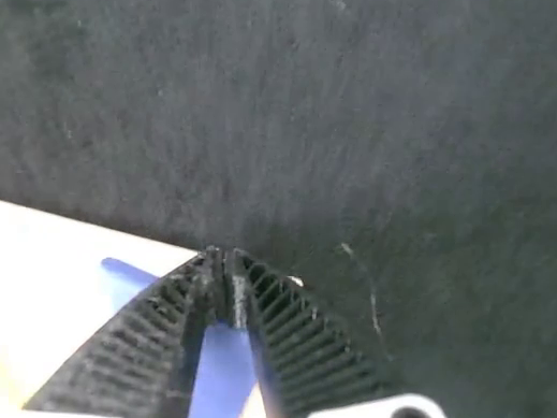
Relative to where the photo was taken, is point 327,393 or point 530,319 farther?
point 530,319

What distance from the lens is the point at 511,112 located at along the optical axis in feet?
0.450

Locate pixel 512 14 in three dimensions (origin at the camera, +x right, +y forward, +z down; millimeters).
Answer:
(64, 135, -53)

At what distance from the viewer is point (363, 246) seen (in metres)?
0.139

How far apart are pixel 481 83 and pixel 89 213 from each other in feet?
0.372

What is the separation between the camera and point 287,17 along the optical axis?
0.131m

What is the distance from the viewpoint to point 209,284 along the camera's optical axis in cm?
11.9

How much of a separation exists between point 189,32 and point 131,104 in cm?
2.5

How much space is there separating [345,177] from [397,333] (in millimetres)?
47

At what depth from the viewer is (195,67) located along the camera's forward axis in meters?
0.130

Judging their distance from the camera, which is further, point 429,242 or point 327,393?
point 429,242

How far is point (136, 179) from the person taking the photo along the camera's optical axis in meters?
0.133

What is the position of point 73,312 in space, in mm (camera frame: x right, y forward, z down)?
(-57, 135, 29)

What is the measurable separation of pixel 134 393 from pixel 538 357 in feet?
0.387

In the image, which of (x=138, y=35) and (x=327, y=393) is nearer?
(x=327, y=393)

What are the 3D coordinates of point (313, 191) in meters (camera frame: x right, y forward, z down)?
(0.010, 0.136, -0.005)

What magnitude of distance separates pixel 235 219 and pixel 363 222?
0.036 meters

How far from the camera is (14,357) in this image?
13.5 centimetres

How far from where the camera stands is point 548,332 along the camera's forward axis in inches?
5.70

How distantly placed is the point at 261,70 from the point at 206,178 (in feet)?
0.109

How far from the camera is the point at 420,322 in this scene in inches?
5.60
